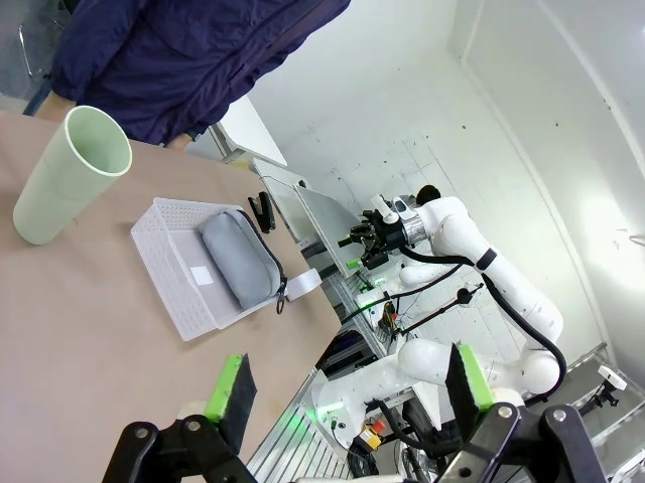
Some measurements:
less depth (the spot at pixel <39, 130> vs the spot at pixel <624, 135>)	the spot at pixel <39, 130>
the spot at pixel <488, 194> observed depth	2.85 m
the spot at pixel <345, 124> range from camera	2.99 m
